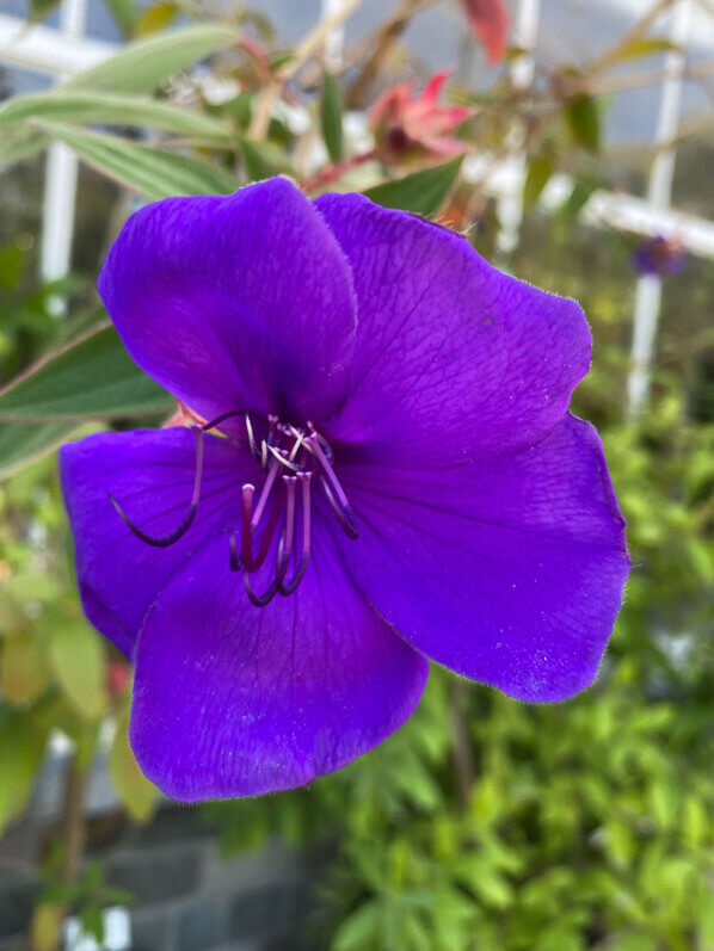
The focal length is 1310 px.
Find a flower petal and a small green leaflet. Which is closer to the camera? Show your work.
Flower petal: pixel (264, 680), depth: about 19.4 cm
Small green leaflet: pixel (418, 189), depth: about 22.3 cm
Depths: 19.4 < 22.3
Answer: flower petal
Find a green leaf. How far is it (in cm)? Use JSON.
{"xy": [143, 165], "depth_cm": 22.6}
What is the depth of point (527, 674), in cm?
18.5
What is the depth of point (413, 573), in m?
0.20
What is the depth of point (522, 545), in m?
0.19
